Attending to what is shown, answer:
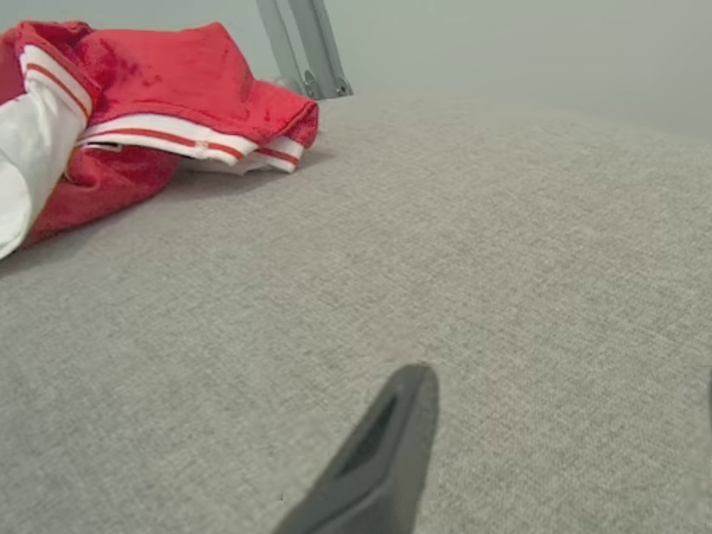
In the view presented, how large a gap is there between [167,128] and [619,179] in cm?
20.4

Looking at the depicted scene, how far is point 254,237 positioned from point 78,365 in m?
0.082

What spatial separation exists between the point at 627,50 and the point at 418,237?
0.489m

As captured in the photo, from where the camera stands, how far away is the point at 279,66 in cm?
110.2

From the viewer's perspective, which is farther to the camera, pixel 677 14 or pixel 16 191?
pixel 677 14

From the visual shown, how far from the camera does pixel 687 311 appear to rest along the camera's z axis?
17.4 cm

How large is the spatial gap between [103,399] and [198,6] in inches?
35.50

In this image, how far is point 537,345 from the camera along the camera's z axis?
181 mm

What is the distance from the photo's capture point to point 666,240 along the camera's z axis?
0.213m

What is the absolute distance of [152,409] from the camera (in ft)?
0.692

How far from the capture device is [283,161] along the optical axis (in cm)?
35.6

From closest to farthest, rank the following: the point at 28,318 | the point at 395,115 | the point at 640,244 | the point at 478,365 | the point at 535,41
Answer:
the point at 478,365 < the point at 640,244 < the point at 28,318 < the point at 395,115 < the point at 535,41

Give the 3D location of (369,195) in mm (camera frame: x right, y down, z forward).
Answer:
(7, -30, 306)

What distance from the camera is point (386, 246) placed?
258mm

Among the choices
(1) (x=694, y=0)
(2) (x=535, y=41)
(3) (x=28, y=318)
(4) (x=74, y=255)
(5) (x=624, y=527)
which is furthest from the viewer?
(2) (x=535, y=41)

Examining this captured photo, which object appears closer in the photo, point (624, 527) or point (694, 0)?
point (624, 527)

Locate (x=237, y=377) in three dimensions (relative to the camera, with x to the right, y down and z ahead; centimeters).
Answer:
(-3.2, 3.2, 21.1)

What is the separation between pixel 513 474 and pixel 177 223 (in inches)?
8.96

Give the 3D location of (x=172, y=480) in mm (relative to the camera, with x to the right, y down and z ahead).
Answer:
(-43, 52, 181)

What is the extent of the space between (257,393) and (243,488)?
0.035 meters

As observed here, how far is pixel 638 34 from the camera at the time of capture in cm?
62.0

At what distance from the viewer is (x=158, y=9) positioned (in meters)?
1.009

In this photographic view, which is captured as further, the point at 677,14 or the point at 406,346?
the point at 677,14
